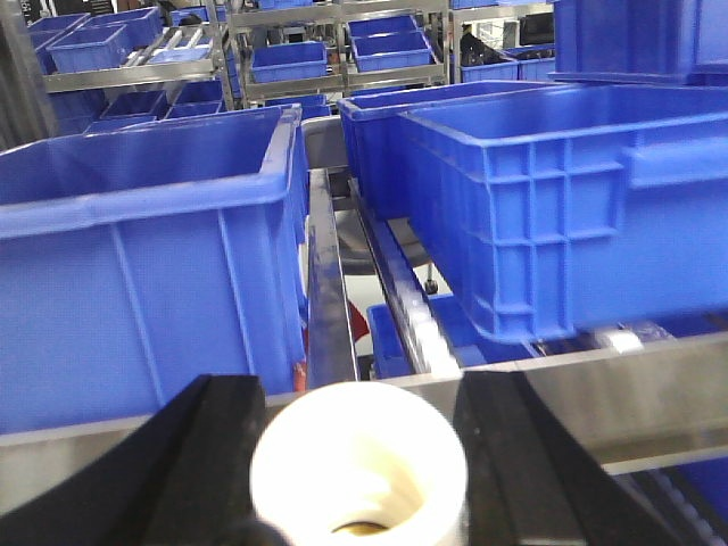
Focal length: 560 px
Can you tell me which is farther away, pixel (229,511) or pixel (309,342)? Answer: Looks like pixel (309,342).
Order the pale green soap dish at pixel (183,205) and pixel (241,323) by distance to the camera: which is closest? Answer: The camera can't see the pale green soap dish from here.
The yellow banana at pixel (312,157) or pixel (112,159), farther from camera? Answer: I don't see a yellow banana.
From this vantage point, how far off is the shelf at pixel (637,393)? Report lengths in centimetres. Round it. Answer: Around 39 cm.
Point to a white valve, then give the depth in centimetres. Answer: (358,471), 11 cm
